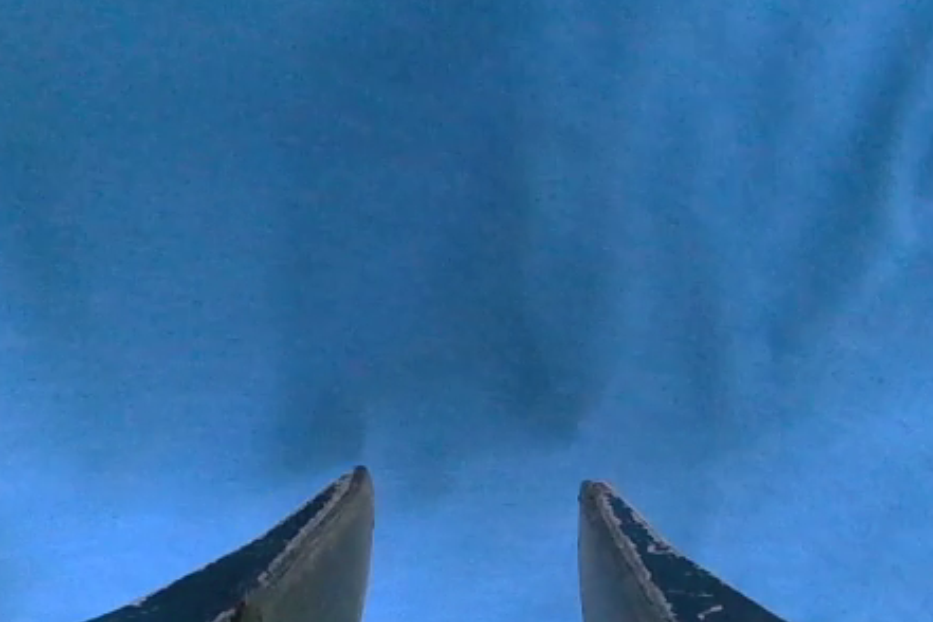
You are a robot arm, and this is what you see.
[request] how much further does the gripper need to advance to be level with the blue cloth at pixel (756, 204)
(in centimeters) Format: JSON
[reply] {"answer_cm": 4}
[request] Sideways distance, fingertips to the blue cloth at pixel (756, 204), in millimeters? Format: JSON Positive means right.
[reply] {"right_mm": 49}
